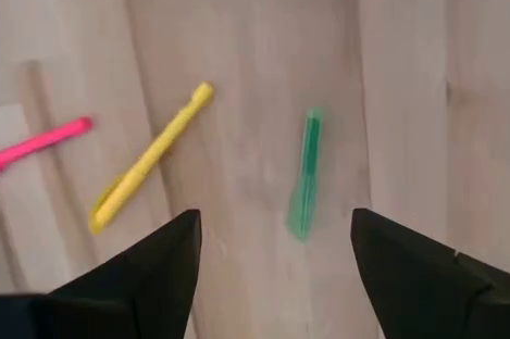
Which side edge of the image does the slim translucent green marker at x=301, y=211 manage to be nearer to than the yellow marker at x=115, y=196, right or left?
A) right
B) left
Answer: A) right
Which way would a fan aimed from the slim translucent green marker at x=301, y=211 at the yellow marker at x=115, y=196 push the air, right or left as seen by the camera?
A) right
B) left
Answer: B) left
